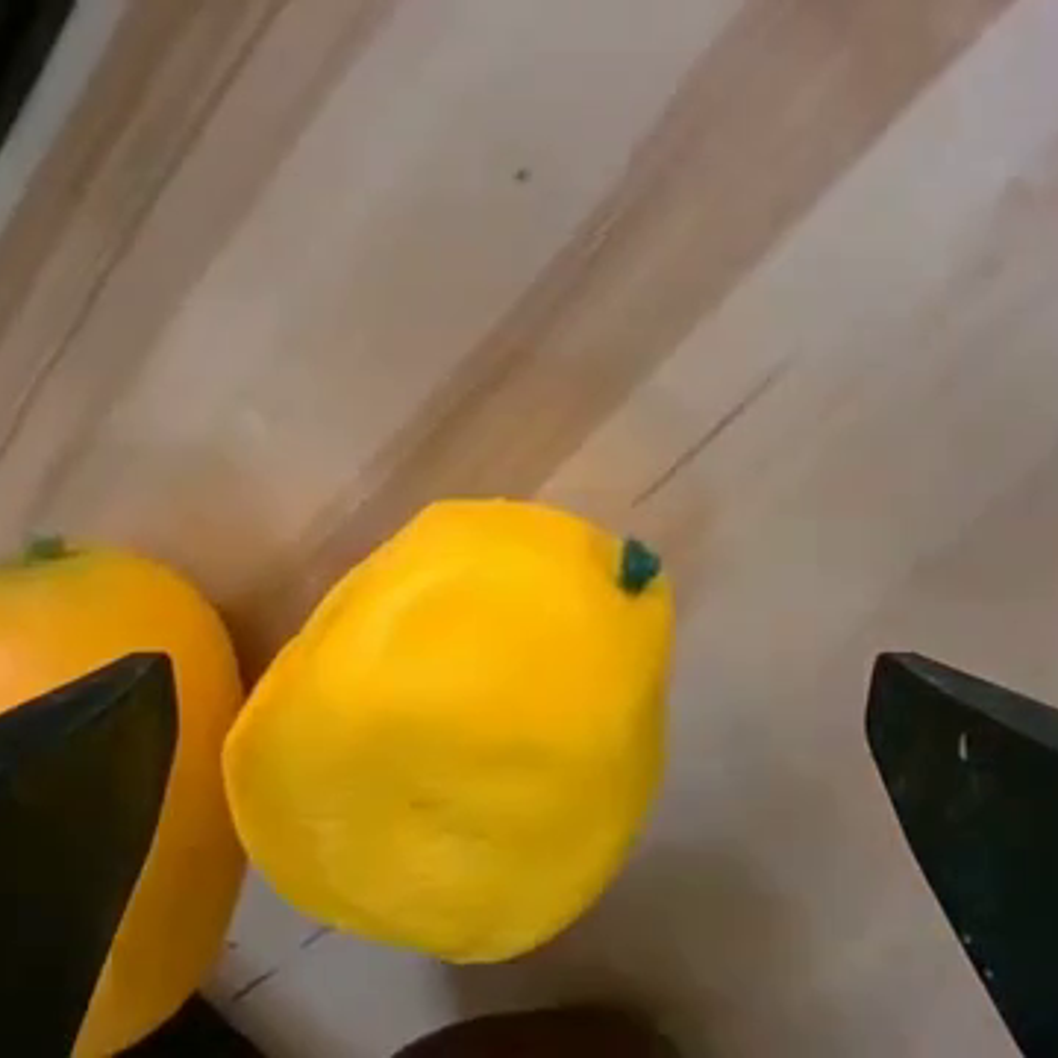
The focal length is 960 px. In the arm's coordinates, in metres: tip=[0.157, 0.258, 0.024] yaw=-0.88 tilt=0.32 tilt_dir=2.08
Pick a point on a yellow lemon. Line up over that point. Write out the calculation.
Yellow lemon: at (445, 747)
Going straight down, the gripper lands at: (534, 703)
Gap right in the picture ≈ -0.007 m
Gap up in the picture ≈ -0.001 m
Picture right, in the arm's axes = (cos(yaw), sin(yaw)) = (cos(-0.88), sin(-0.88)) = (0.637, -0.771)
Picture up, in the arm's axes = (-sin(yaw), cos(yaw)) = (0.771, 0.637)
Move = gap right * picture right + gap up * picture up = -0.007 * (0.637, -0.771) + (-0.001) * (0.771, 0.637) = (-0.005, 0.005) m
Target = tip + move = (0.157, 0.258) + (-0.005, 0.005) = (0.152, 0.263) m
Distance to move = sqrt((-0.005)^2 + 0.005^2) = 0.007 m
Lined up before the move (within 0.02 m)? 0.007 < 0.02, so yes
